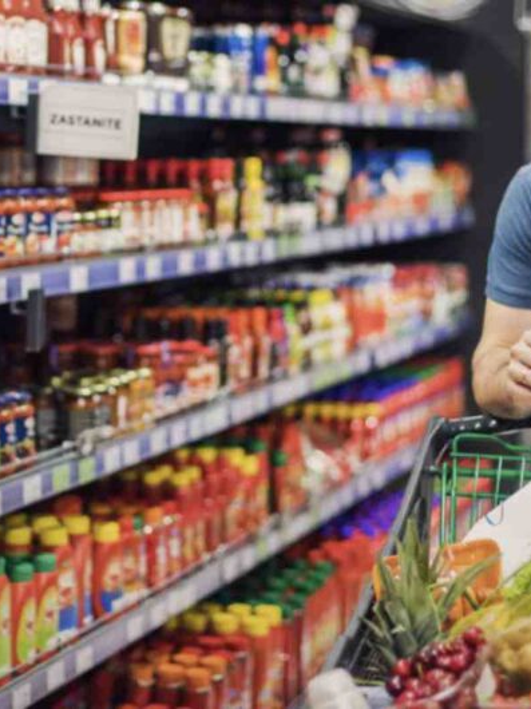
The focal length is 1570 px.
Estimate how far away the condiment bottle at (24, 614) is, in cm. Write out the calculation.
Edges: (22, 561), (26, 665)
True size ~ 22.9 cm
Apparent size = sqrt((26 - 22)**2 + (665 - 561)**2) = 104 px
Distance from the camera = focal length * true size / apparent size = 1570 * 22.9 / 104 = 345.7 cm
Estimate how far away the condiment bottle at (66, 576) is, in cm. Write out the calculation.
Edges: (52, 526), (75, 634)
True size ~ 25.3 cm
Apparent size = sqrt((75 - 52)**2 + (634 - 526)**2) = 110 px
Distance from the camera = focal length * true size / apparent size = 1570 * 25.3 / 110 = 361.1 cm
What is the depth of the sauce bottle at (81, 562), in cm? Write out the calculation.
Edges: (74, 514), (91, 620)
True size ~ 25.4 cm
Apparent size = sqrt((91 - 74)**2 + (620 - 514)**2) = 107 px
Distance from the camera = focal length * true size / apparent size = 1570 * 25.4 / 107 = 372.7 cm
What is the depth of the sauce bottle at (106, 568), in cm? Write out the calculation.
Edges: (108, 521), (108, 614)
True size ~ 22.8 cm
Apparent size = 614 - 521 = 93 px
Distance from the camera = focal length * true size / apparent size = 1570 * 22.8 / 93 = 384.9 cm
